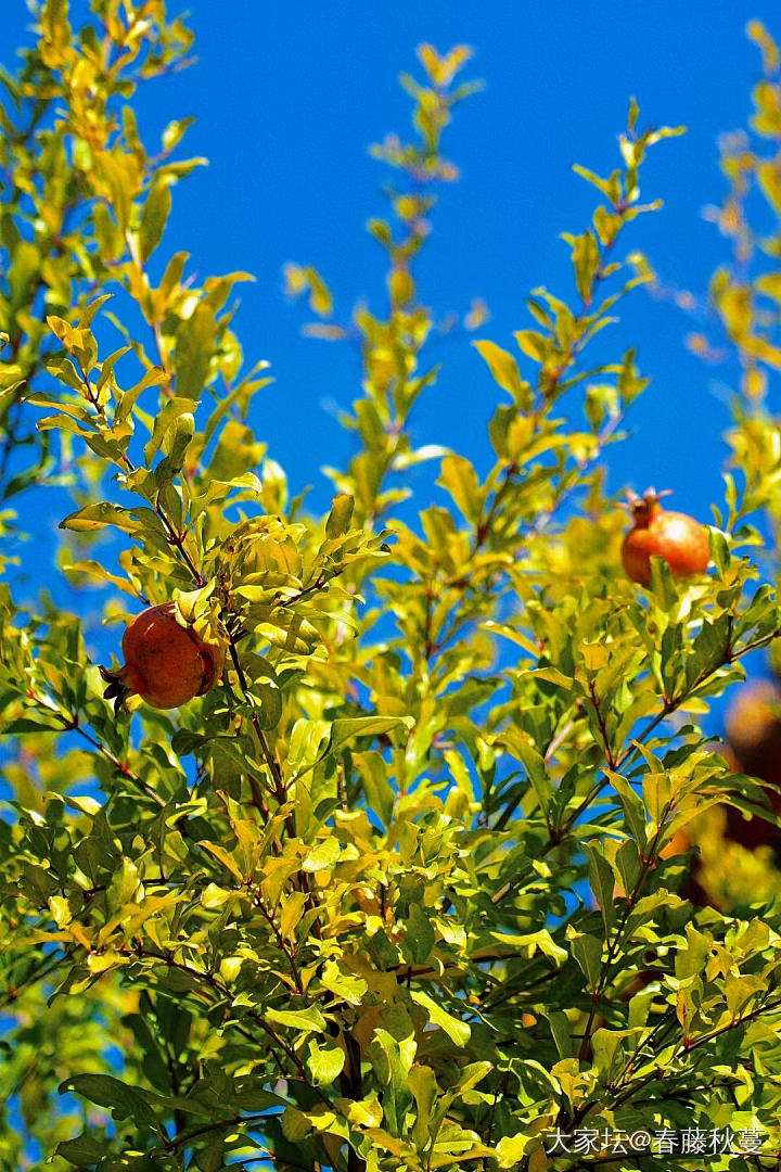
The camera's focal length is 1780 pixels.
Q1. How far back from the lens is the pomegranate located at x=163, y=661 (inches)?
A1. approximately 39.3 inches

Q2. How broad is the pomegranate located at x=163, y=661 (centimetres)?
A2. approximately 5.9 centimetres

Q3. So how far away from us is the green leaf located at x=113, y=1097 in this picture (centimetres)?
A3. approximately 107.4 centimetres

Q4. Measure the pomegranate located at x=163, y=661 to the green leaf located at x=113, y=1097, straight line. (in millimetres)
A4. approximately 279 millimetres

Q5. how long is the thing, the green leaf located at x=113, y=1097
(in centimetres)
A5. approximately 6.2 centimetres

